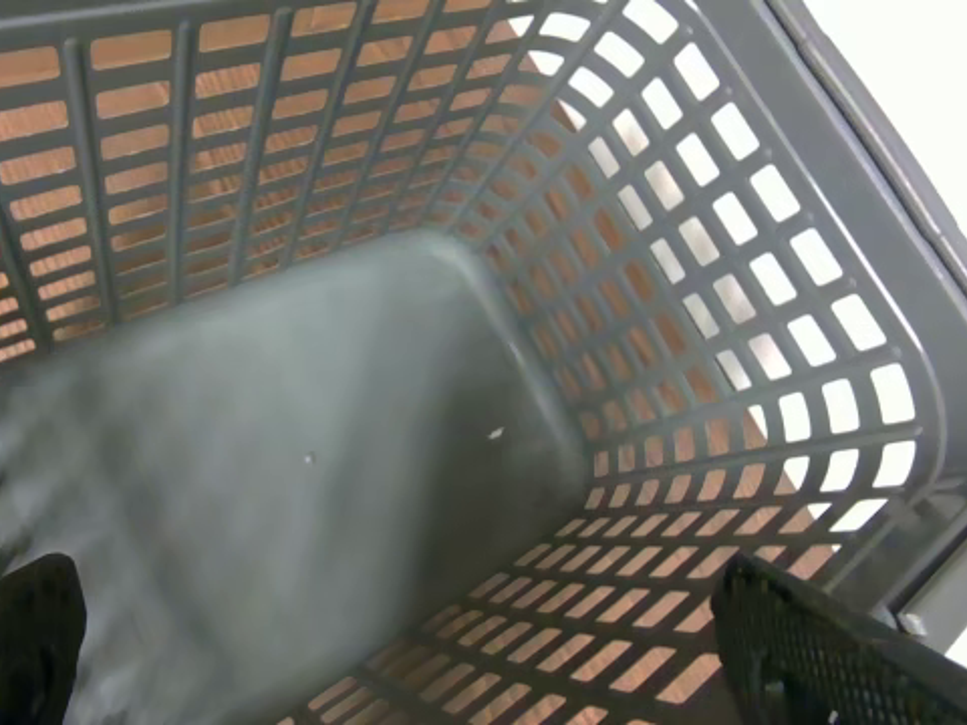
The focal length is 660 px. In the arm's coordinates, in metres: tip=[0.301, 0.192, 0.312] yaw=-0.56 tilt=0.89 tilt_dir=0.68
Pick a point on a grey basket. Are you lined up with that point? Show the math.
Grey basket: pixel (667, 315)
Spot straight below the gripper: (188, 609)
Offset right in the image ≈ 0.231 m
Offset up in the image ≈ 0.158 m
Image right, in the arm's axes = (cos(yaw), sin(yaw)) = (cos(-0.56), sin(-0.56)) = (0.847, -0.531)
Image up, in the arm's axes = (-sin(yaw), cos(yaw)) = (0.531, 0.847)
Move = offset right × image right + offset up × image up = 0.231 × (0.847, -0.531) + 0.158 × (0.531, 0.847) = (0.280, 0.011) m
Target = tip + move = (0.301, 0.192) + (0.280, 0.011) = (0.581, 0.203) m
Length of the move = √(0.280² + 0.011²) = 0.280 m
Lined up (within 0.02 m)? 0.280 ≥ 0.02, so no
